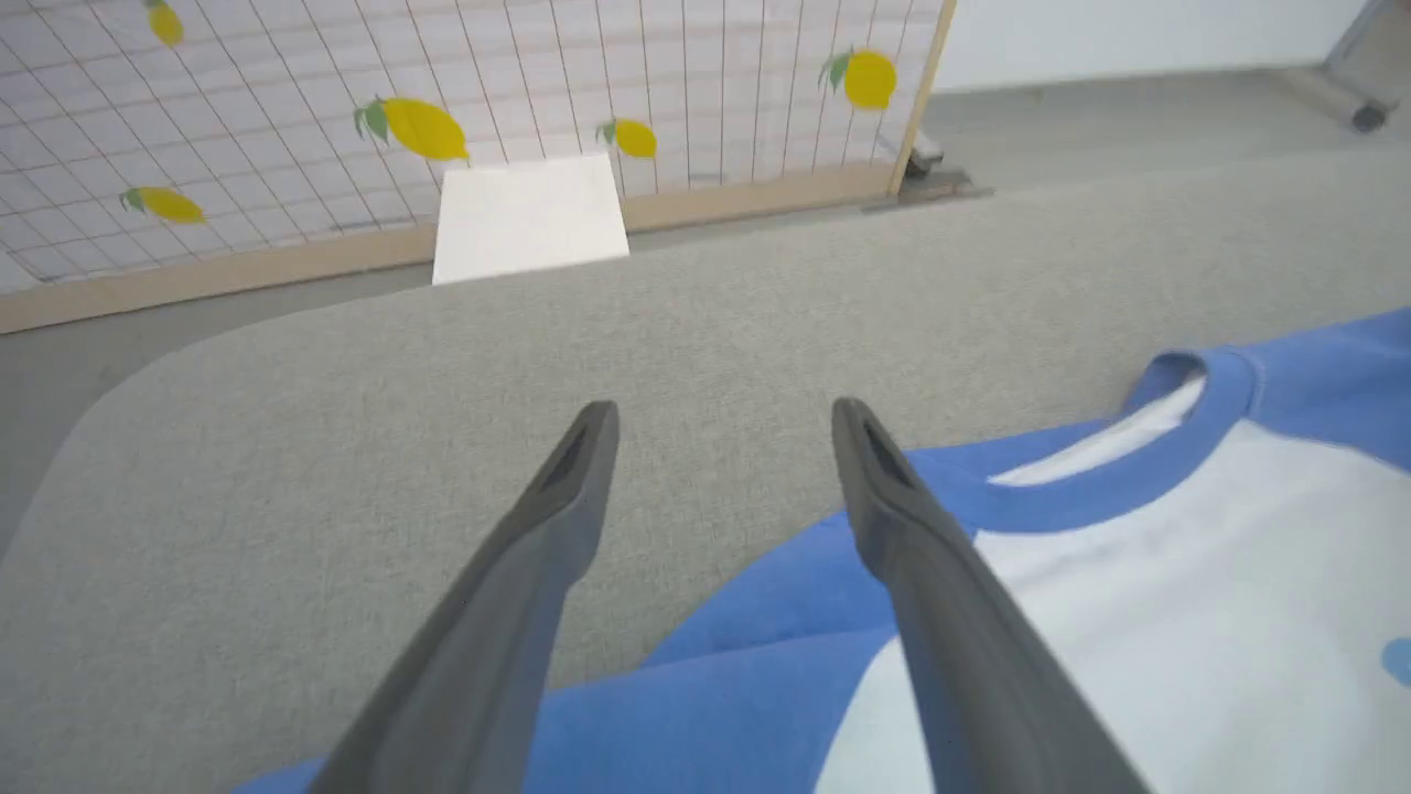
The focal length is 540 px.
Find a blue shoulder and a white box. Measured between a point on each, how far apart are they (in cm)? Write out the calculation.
Blue shoulder: pixel (772, 596), depth ≈ 18.0 cm
White box: pixel (530, 214), depth ≈ 67.0 cm
Difference in the image plane ≈ 36.1 cm
Depth difference = 67.0 - 18.0 = 49.0 cm
Straight-line distance = sqrt(difference in the image plane^2 + depth difference^2) = sqrt(36.1^2 + 49.0^2) = 60.9 cm
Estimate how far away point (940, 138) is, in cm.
103.0
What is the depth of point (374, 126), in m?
0.650
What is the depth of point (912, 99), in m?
0.785
